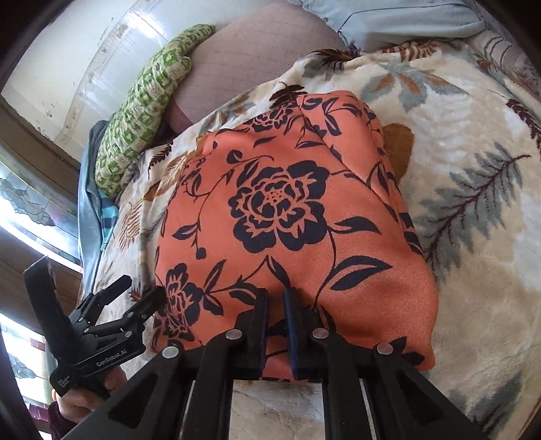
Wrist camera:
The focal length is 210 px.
I want to know how far the spot at (257, 218) is from the orange floral cloth near (287, 220). Answer in centimeters.
2.4
How much greater is the camera distance to the orange floral cloth near (287, 220) than to the spot at (156, 395), in centimeters?
8.9
Report the depth value at the spot at (356, 145). Answer in centimeters.
12.1
What distance separates the spot at (313, 149) from the camera, in centimeters?
14.3
Is distance camera to the spot at (208, 268) smaller than 8 centimetres? Answer yes or no.
no
Find the distance between the spot at (429, 346) and the camera. Answer in centimeters.
7.3
Of the spot at (162, 246) and the spot at (257, 218), which one is farther from the camera?
spot at (162, 246)
What is the true 3D distance from the spot at (208, 268) to the spot at (162, 246), in centimeters?
8.0
